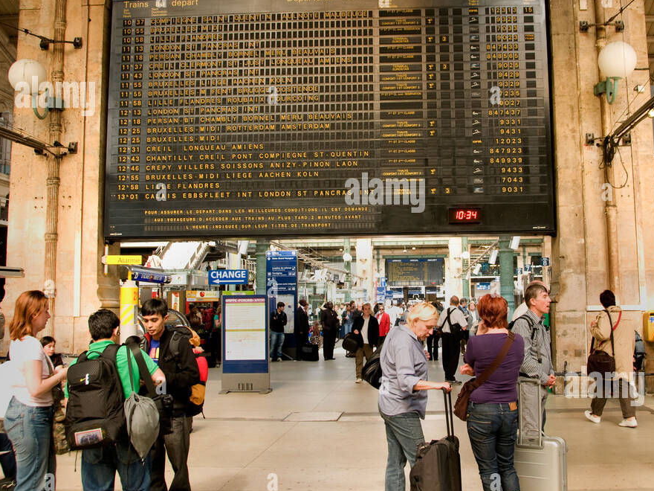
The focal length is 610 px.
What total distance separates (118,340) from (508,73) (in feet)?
23.8

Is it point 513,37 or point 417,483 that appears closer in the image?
point 417,483

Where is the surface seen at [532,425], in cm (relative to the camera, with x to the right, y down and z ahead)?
(146, 127, 422)

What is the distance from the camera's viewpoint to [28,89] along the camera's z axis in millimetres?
9872

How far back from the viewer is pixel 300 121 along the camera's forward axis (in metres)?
9.13

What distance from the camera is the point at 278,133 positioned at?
9.17 metres

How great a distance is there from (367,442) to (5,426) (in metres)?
3.82

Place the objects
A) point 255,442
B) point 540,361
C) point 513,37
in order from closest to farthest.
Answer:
1. point 540,361
2. point 255,442
3. point 513,37

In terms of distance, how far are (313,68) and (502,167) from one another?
322 cm

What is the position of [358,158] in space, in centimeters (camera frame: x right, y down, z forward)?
(48, -129, 895)

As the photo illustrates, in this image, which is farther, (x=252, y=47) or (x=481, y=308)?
(x=252, y=47)

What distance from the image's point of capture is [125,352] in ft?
13.1

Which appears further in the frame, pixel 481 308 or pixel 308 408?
pixel 308 408

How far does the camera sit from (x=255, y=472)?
229 inches

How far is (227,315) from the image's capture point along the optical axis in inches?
431

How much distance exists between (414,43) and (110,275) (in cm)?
600

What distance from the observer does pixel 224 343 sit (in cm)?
1105

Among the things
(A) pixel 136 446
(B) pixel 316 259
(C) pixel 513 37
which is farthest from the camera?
(B) pixel 316 259

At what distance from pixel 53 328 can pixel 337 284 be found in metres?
27.7

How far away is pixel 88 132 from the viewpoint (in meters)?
10.0

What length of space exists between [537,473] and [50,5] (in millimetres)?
10258

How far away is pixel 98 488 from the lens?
3.96 meters

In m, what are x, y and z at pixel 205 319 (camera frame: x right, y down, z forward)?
(-3.23, 1.98, 16.74)
